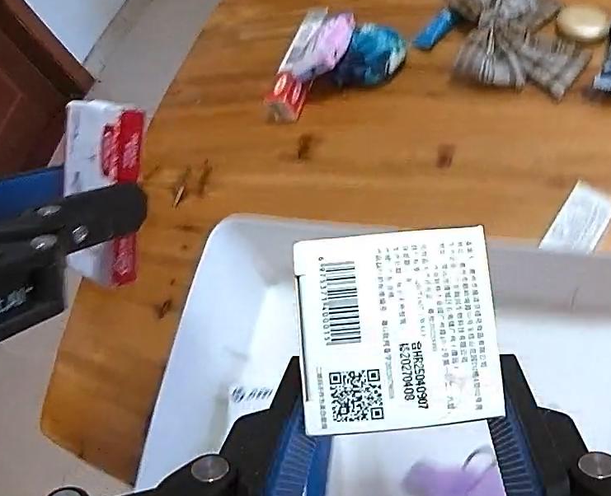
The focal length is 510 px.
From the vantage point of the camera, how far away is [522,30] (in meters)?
0.413

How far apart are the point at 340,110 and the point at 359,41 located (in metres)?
0.068

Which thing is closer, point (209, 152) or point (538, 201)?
point (538, 201)

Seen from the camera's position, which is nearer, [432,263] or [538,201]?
[432,263]

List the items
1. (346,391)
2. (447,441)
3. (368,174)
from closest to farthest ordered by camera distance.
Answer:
(346,391) < (447,441) < (368,174)

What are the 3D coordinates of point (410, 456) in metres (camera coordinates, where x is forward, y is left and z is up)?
(0.315, -0.065, -0.141)

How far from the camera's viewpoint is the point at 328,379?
0.314ft

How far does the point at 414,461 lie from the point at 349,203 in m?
0.213

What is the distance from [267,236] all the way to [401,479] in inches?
7.52

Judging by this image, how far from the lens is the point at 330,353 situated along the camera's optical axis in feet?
0.317

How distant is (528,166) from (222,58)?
0.377 metres

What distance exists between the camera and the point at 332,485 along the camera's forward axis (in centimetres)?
32.8

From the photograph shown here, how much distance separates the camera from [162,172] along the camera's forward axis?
52.5 centimetres

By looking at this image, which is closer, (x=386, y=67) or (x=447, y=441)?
(x=447, y=441)

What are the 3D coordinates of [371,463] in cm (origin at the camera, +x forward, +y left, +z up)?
(32.4, -4.0, -14.8)

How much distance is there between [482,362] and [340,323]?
29 mm

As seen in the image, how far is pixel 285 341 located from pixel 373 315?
29.2cm

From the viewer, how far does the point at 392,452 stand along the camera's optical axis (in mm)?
321

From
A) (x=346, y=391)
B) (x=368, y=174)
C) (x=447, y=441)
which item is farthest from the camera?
(x=368, y=174)

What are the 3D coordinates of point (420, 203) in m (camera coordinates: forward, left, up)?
(0.398, -0.091, 0.036)

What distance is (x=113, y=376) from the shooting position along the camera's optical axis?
44.7 centimetres

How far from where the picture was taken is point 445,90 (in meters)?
0.434

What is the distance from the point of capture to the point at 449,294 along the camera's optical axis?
95 millimetres
